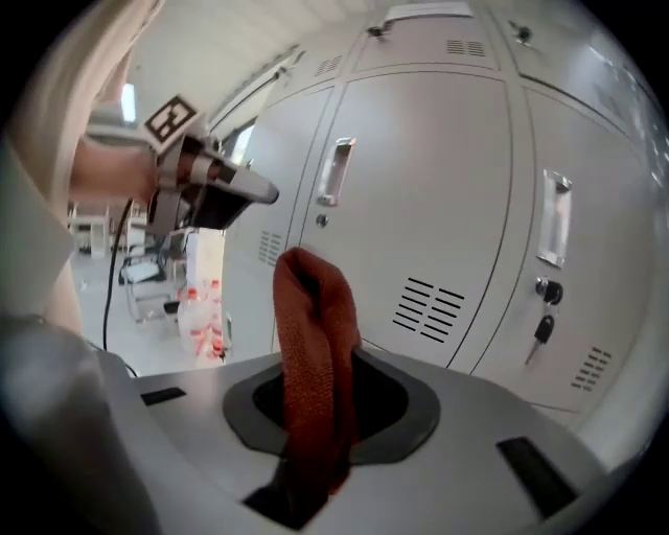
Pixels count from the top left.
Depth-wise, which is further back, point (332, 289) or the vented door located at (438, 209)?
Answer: the vented door located at (438, 209)
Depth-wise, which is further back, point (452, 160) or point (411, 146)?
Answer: point (411, 146)
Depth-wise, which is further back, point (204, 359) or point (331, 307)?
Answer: point (204, 359)
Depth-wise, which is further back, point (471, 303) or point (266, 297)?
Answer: point (266, 297)
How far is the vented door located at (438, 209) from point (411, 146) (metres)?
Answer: 0.090 m
